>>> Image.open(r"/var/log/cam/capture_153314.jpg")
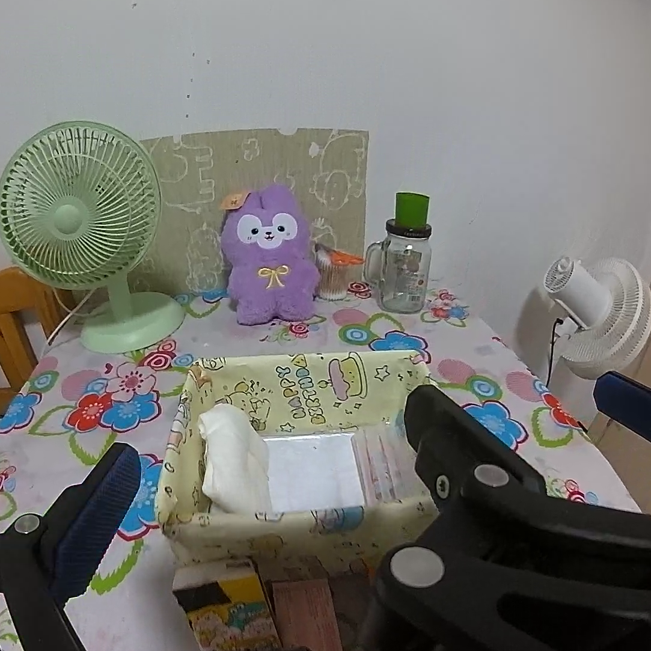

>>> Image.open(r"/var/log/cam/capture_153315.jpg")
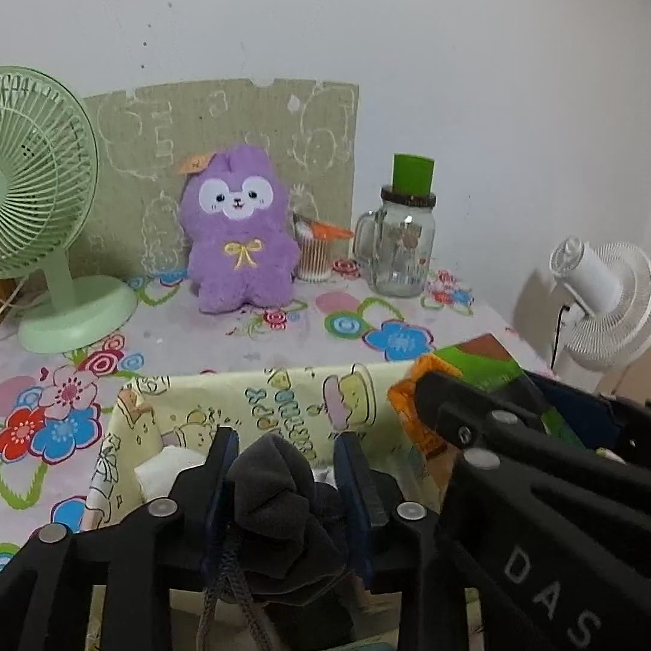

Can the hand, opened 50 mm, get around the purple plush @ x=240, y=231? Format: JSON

{"answer": false}

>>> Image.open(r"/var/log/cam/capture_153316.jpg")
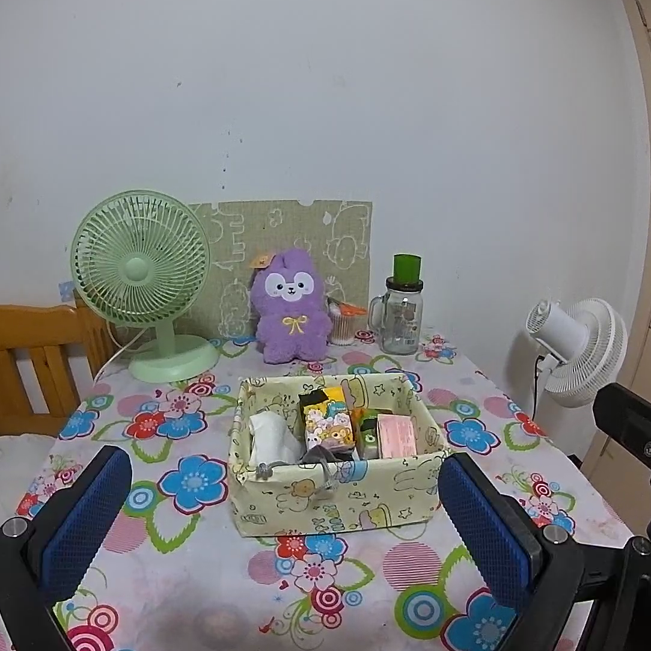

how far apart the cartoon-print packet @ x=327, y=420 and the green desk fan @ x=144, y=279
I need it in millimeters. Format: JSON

{"answer_mm": 322}

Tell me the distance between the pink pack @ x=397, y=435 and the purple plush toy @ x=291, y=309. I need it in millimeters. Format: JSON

{"answer_mm": 352}

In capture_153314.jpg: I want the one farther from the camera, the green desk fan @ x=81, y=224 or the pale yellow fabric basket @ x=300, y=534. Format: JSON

{"answer": "green desk fan"}

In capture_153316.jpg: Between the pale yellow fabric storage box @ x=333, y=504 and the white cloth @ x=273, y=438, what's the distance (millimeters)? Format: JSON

{"answer_mm": 97}

